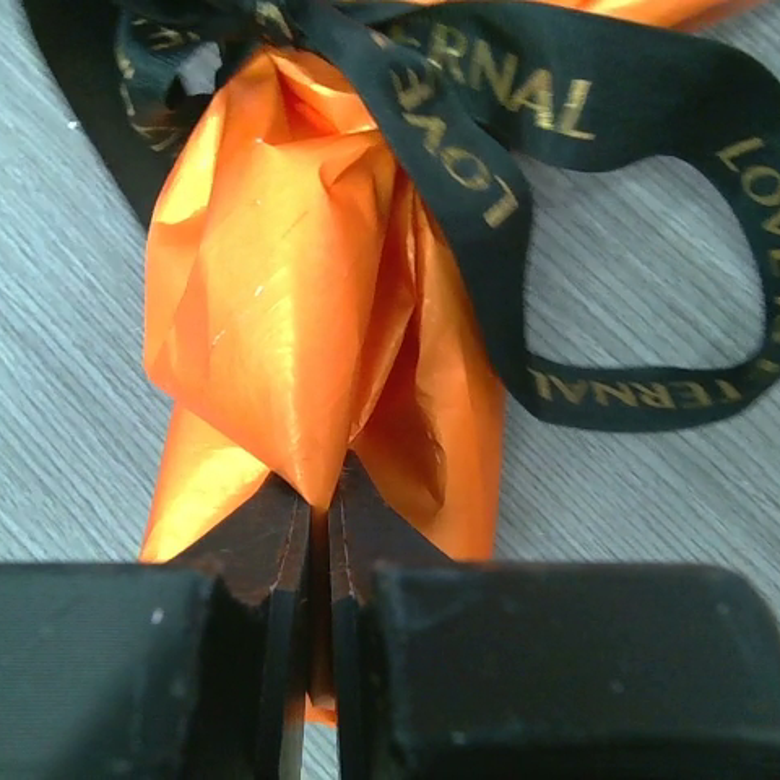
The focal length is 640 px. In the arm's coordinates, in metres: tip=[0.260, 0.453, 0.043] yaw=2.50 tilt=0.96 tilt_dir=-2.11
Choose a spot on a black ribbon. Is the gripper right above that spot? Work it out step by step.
Black ribbon: pixel (465, 82)
Spot straight below the gripper: (334, 462)
Gap right in the picture: about 0.032 m
Gap up in the picture: about 0.078 m
Picture right, in the arm's axes = (cos(yaw), sin(yaw)) = (cos(2.50), sin(2.50)) = (-0.801, 0.598)
Picture up, in the arm's axes = (-sin(yaw), cos(yaw)) = (-0.598, -0.801)
Move = gap right * picture right + gap up * picture up = 0.032 * (-0.801, 0.598) + 0.078 * (-0.598, -0.801) = (-0.072, -0.043) m
Goal = tip + move = (0.260, 0.453) + (-0.072, -0.043) = (0.188, 0.410) m
Distance to move = sqrt((-0.072)^2 + (-0.043)^2) = 0.084 m
Lined up (within 0.02 m)? 0.084 >= 0.02, so no
